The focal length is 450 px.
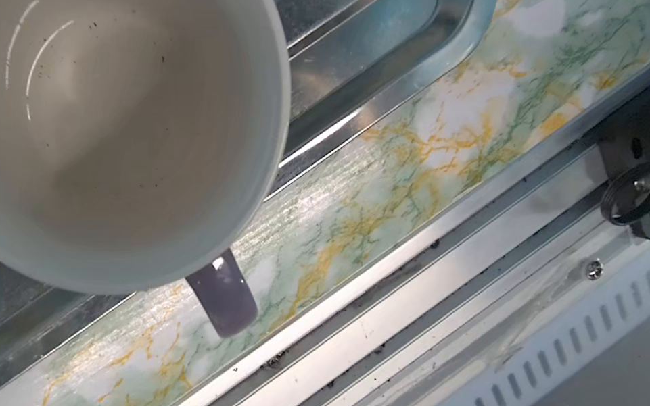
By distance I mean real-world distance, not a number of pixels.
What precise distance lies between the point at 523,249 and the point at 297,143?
141 millimetres

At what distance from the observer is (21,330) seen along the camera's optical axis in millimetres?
165

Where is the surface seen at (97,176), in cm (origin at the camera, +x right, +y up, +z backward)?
(-9.0, 1.1, -16.8)

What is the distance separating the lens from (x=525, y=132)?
25.8cm

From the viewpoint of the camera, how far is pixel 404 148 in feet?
0.758

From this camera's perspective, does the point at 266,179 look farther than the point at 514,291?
No

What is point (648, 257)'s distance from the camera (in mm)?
303

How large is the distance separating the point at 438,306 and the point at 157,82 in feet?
0.585

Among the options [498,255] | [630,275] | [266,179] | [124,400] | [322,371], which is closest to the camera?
[266,179]

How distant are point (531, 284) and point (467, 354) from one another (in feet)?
0.163

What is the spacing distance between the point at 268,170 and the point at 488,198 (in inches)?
6.73

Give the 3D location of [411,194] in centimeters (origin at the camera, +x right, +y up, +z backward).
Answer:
(3.9, 0.3, -23.7)

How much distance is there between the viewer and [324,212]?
0.719 ft

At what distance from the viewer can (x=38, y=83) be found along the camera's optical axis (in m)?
0.154

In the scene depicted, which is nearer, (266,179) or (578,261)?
(266,179)

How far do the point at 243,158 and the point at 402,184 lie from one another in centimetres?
12.8

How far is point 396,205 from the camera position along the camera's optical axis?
0.234 meters

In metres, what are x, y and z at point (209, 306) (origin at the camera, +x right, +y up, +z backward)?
(-0.034, -0.028, -0.128)

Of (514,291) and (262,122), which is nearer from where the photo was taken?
(262,122)

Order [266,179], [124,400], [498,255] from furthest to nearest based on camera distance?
[498,255] > [124,400] > [266,179]

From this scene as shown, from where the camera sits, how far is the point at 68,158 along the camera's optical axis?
0.535 ft

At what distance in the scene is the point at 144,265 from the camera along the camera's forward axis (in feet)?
0.357

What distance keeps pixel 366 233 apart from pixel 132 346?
0.399 feet
